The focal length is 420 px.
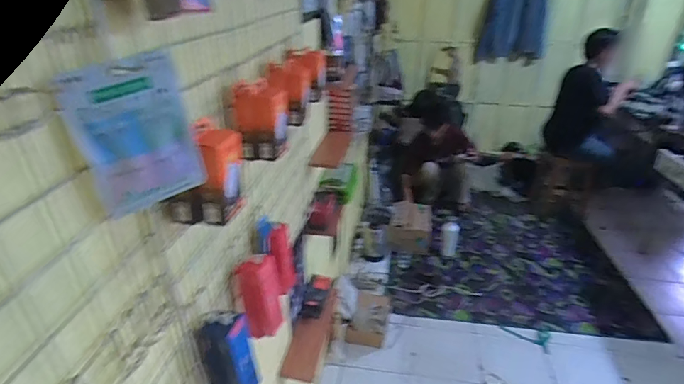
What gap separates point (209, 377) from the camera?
647 mm

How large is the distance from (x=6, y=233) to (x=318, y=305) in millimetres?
1051

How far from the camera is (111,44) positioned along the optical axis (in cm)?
41.6

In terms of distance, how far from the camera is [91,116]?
1.206 feet

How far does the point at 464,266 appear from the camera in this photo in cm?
248.3

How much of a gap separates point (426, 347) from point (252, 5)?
5.440ft

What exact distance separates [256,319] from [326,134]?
0.935 meters

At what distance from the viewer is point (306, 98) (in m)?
0.905

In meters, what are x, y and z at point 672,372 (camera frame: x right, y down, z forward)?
(1.408, 0.770, 1.790)

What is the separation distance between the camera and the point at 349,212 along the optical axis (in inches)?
86.06

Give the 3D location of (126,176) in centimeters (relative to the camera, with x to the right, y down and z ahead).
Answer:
(-20.6, -1.5, 40.2)

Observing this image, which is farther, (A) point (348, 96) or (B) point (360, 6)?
(B) point (360, 6)

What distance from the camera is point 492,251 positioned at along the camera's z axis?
8.661 feet

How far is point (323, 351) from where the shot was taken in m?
1.804

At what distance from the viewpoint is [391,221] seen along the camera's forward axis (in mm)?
2667

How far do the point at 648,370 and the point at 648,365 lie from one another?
1.39 inches

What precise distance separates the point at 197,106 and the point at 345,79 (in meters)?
0.867

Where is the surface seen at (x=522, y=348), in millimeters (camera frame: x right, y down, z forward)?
(824, 714, 1916)

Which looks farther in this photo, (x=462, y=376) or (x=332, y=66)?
(x=462, y=376)

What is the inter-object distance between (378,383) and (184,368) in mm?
1309

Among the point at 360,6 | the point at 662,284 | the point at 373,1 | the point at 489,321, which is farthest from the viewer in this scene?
the point at 662,284

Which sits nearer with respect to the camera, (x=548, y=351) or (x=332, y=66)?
(x=332, y=66)

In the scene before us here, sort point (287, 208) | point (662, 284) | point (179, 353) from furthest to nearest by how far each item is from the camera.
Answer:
1. point (662, 284)
2. point (287, 208)
3. point (179, 353)
